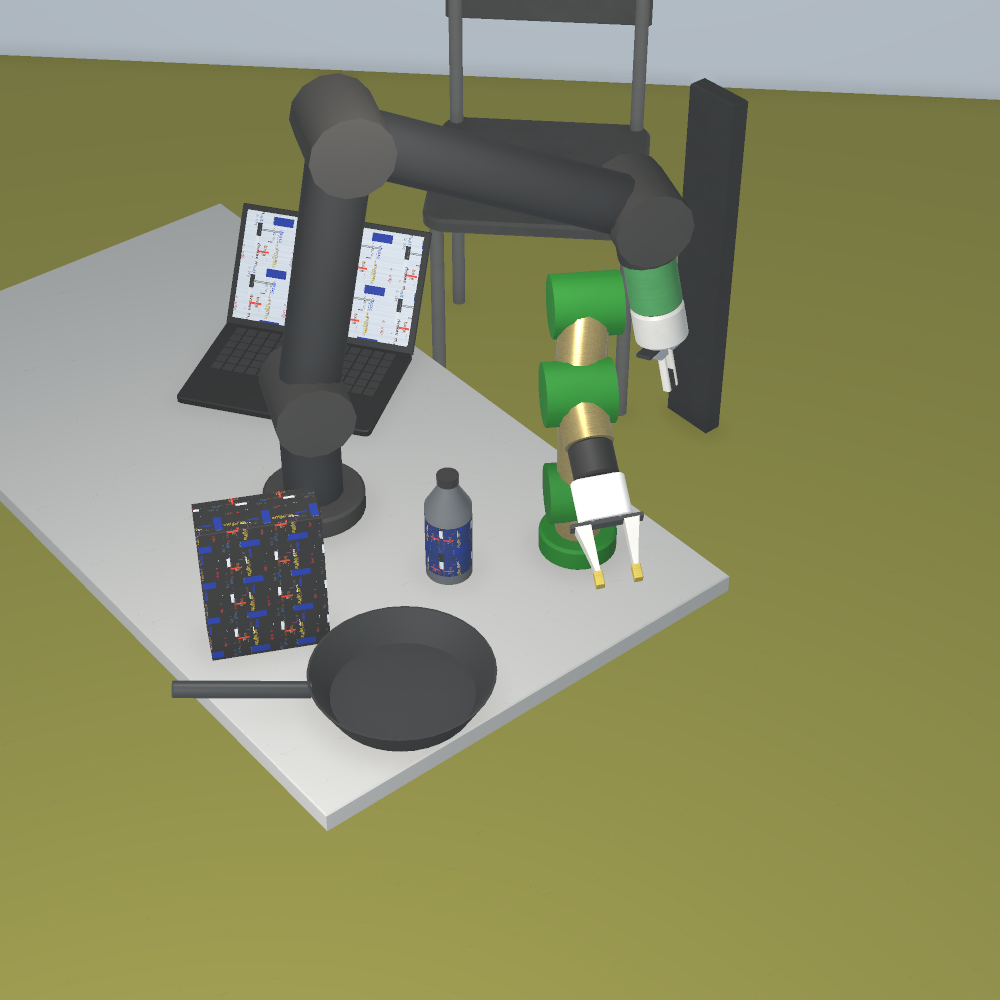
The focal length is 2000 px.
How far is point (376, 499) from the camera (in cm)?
284.1
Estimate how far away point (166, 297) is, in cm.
323.2
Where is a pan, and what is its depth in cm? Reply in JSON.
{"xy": [385, 678], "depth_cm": 256.0}
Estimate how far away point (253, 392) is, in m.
3.016
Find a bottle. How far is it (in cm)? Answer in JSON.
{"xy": [448, 530], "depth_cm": 264.0}
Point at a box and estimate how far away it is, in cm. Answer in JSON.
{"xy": [262, 572], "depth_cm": 251.3}
